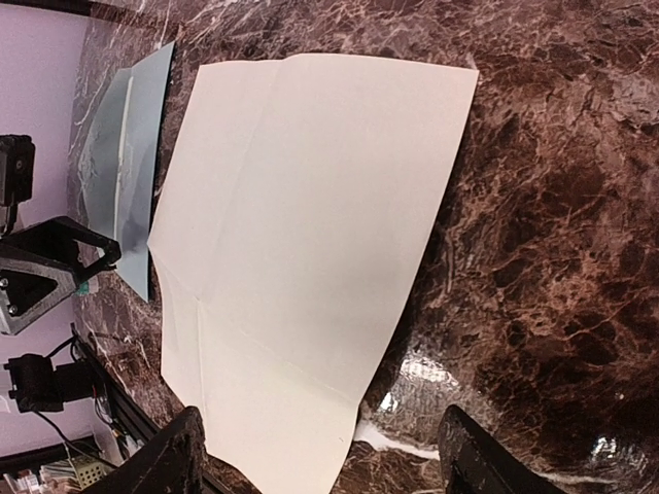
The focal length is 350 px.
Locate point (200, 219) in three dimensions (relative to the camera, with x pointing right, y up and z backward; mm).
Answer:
(-73, 17, -208)

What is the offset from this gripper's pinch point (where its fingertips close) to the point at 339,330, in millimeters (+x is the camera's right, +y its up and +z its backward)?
(8, 18, -50)

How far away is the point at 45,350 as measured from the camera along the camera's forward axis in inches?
22.78

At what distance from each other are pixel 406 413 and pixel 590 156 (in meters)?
0.111

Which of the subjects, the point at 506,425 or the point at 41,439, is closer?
the point at 506,425

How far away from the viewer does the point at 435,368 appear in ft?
0.382

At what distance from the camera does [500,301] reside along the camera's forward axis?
10.1 centimetres

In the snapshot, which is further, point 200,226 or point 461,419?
point 200,226

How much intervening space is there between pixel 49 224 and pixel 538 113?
332 mm

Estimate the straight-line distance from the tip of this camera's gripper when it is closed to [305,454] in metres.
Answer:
0.088

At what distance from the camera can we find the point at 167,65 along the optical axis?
0.786 ft

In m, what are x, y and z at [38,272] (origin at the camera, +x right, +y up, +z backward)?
(-0.196, -0.017, -0.192)

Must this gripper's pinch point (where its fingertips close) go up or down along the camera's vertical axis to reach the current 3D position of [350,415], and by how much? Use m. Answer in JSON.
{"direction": "down", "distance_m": 0.020}

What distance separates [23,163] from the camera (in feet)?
0.670

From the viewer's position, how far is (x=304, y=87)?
0.148 metres

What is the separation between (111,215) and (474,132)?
1.145 ft

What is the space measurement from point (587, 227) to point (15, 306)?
12.69 inches

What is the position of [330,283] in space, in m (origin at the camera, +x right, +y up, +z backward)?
(0.004, -0.015, -0.145)

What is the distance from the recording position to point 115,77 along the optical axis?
302 millimetres

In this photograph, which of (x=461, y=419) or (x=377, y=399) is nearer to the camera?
(x=461, y=419)

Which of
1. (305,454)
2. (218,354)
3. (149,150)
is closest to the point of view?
(305,454)

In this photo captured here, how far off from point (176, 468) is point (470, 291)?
101mm

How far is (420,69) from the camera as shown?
112 mm

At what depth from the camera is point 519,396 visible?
0.315 ft

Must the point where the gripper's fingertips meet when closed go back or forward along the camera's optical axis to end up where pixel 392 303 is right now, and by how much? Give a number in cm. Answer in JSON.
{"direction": "forward", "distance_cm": 3.2}

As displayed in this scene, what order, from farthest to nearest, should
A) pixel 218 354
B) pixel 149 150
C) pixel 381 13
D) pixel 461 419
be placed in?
pixel 149 150 → pixel 218 354 → pixel 381 13 → pixel 461 419

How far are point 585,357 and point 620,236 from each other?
37 millimetres
